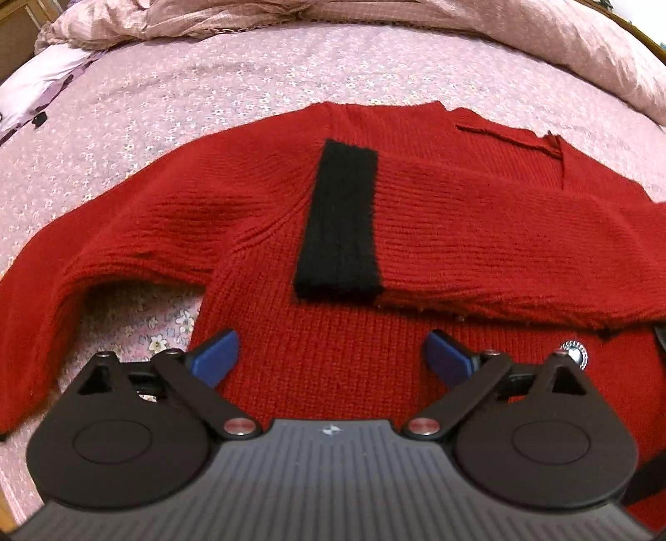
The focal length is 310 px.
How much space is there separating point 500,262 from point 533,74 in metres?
0.467

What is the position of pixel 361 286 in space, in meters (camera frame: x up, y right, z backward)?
(-0.012, 0.014, -0.148)

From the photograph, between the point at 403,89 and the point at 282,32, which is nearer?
the point at 403,89

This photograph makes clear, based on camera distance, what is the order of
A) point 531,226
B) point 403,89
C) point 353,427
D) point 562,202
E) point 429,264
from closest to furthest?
1. point 353,427
2. point 429,264
3. point 531,226
4. point 562,202
5. point 403,89

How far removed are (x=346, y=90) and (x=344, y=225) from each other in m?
0.204

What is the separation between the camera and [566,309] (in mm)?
144

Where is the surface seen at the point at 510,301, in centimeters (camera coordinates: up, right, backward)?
(-2.0, 9.4, -14.5)

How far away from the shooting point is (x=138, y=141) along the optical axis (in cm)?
24.5

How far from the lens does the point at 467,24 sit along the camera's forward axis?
16.48 inches

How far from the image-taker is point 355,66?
33.1cm

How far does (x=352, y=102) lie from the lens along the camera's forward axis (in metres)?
0.280

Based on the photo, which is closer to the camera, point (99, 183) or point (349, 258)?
point (349, 258)

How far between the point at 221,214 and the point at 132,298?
0.249 ft

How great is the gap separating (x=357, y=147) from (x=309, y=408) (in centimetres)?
16.2

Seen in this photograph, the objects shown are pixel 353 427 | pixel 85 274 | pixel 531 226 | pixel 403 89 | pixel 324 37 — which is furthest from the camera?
pixel 324 37

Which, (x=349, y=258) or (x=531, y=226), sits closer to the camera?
(x=349, y=258)

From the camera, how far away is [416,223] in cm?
17.4

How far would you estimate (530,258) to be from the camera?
0.533ft

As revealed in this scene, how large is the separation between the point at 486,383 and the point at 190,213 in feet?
0.528

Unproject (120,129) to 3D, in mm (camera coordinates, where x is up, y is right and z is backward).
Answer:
(146, -232, -261)

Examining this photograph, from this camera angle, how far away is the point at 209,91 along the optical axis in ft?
0.966

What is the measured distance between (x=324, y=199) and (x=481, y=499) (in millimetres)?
163

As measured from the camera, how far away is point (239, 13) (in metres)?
0.409
